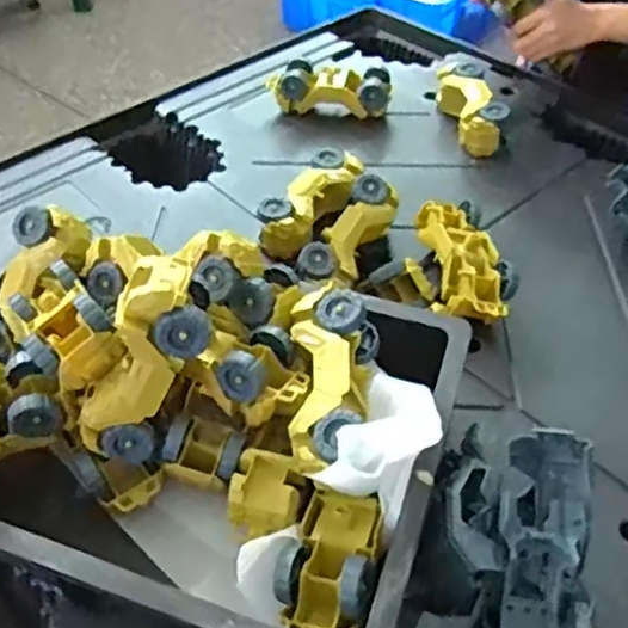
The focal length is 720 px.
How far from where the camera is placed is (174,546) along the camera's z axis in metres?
0.56

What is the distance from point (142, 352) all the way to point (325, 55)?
2.435 feet

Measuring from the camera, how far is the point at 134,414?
1.704ft

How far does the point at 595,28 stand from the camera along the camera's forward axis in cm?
91.6

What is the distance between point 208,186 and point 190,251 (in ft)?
1.05

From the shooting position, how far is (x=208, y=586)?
540mm

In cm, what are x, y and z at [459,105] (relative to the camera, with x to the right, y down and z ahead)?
(18.6, -26.7, 92.8)

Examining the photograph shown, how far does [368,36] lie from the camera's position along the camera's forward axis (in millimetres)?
1175

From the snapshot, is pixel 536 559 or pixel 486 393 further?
pixel 486 393

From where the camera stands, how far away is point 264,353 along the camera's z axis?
569 millimetres

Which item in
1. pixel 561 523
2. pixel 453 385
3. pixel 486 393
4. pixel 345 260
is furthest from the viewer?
pixel 345 260

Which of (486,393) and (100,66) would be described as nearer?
(486,393)

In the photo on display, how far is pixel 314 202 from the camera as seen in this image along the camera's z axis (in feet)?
2.62

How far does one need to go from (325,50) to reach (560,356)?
635 mm

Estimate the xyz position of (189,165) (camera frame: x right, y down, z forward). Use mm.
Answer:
(-168, -200, 965)

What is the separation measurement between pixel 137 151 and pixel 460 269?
515 millimetres

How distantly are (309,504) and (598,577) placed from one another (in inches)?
9.26

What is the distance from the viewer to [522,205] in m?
0.86

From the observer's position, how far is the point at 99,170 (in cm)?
89.5

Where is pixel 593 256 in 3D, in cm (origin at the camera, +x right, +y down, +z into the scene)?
(30.8, -6.4, 80.5)

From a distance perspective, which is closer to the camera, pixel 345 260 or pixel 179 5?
pixel 345 260

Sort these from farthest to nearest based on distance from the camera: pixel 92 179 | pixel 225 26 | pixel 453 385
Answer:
pixel 225 26 → pixel 92 179 → pixel 453 385

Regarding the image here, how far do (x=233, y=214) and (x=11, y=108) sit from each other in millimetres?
613
